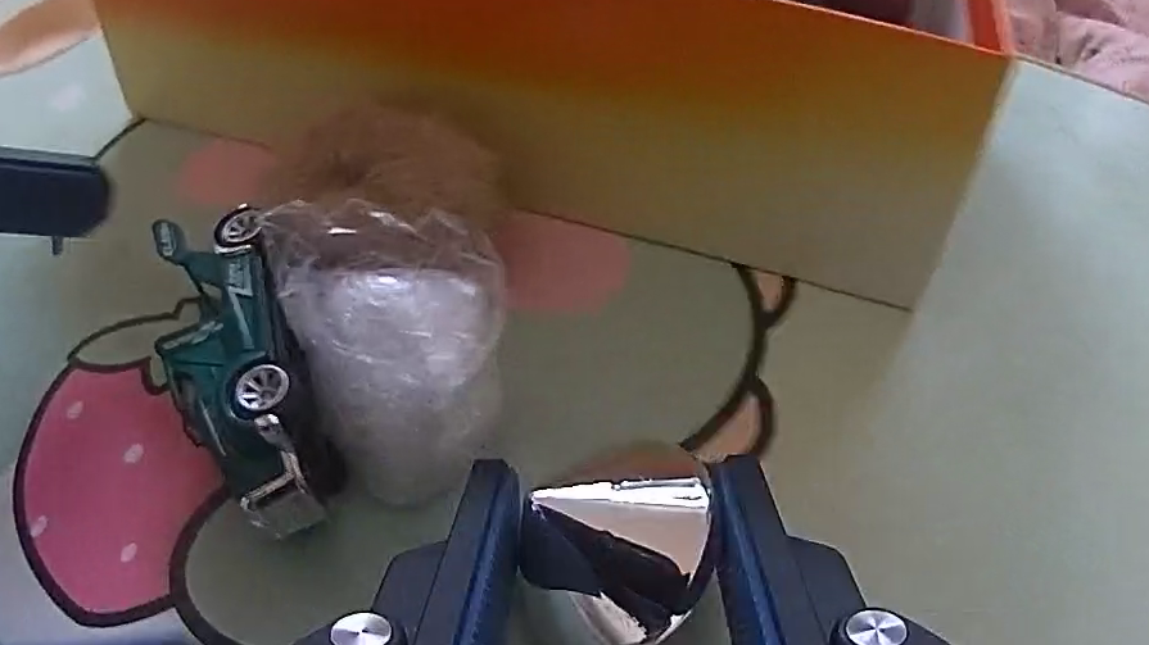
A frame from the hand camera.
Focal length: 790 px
Q1. How far should the orange box at (809, 144) move left/right, up/down and forward/back, in the camera's frame, to reach where the plastic bag at (396, 312) is?
(A) 0.073 m to the right, then 0.032 m down, then 0.028 m back
(B) 0.073 m to the left, then 0.032 m up, then 0.028 m back
(C) 0.073 m to the right, then 0.032 m up, then 0.028 m back
(D) 0.073 m to the left, then 0.032 m down, then 0.028 m back
A1. D

Q2. Left or right: which way does the orange box at (809, 144) travel to reach the green toy car in this shot?
(A) left
(B) right
A2. A

Q3. If the robot picked up the green toy car and carried it over to the orange box at (809, 144), would it move up or down in the image?
(A) down
(B) up
A3. B

Q4. width of the plastic bag at (396, 312) more than 0.019 m?
(A) Yes
(B) No
A4. A

